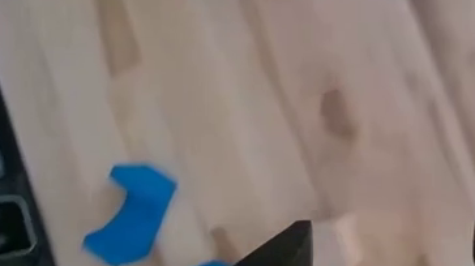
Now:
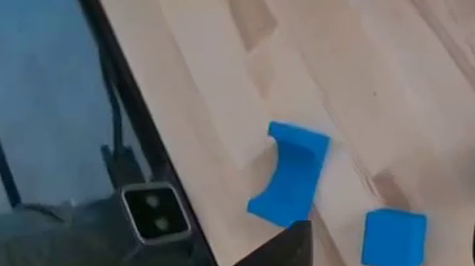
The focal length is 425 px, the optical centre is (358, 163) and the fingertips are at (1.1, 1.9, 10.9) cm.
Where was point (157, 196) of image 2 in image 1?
out of view
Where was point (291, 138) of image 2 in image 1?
[140, 178]
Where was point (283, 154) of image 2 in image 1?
[132, 192]
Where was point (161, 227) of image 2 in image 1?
out of view
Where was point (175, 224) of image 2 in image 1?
[14, 242]
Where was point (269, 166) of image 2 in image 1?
[119, 197]
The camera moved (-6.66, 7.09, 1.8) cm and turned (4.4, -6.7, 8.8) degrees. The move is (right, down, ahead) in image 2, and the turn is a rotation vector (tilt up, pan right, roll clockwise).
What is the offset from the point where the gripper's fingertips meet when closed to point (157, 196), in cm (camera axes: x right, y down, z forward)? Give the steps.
In image 1: out of view, so can't triangulate
Depth by eye ~ 30.4 cm
Right of the camera = (x - centre x) * depth / focal length = (157 - 358) * 30.4 / 425 = -14.4 cm
Down from the camera = (y - centre y) * depth / focal length = (196 - 163) * 30.4 / 425 = 2.4 cm
From the fingertips = (right, down, depth) - fingertips = (-14.4, 2.4, 30.4) - (1.1, 1.9, 10.9) = (-15.5, 0.5, 19.5) cm
Would closing now pinch that exact spot? no
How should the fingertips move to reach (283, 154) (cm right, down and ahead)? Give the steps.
In image 1: (132, 192)
Lens distortion: small
With the camera's turn undone = (132, 192) rotated by (-4.4, 6.7, -8.8) degrees = (199, 252)
Parallax in y = 252 - 154 = 98 px
Pixels from centre = 252 - 163 = 89 px
Depth = (focal length * move down - pixels from centre * move ahead) / parallax = (425 * 7.09 - 89 * 1.8) / 98 = (3013.25 - 160.2) / 98 = 2853.05 / 98 = 29.1 cm
Right of the camera = (x - centre x) * depth / focal length = (283 - 358) * 29.1 / 425 = -5.1 cm
Down from the camera = (y - centre y) * depth / focal length = (154 - 163) * 29.1 / 425 = -0.6 cm
From the fingertips = (right, down, depth) - fingertips = (-5.1, -0.6, 29.1) - (1.1, 1.9, 10.9) = (-6.2, -2.5, 18.2) cm
Would closing now pinch that exact spot? no
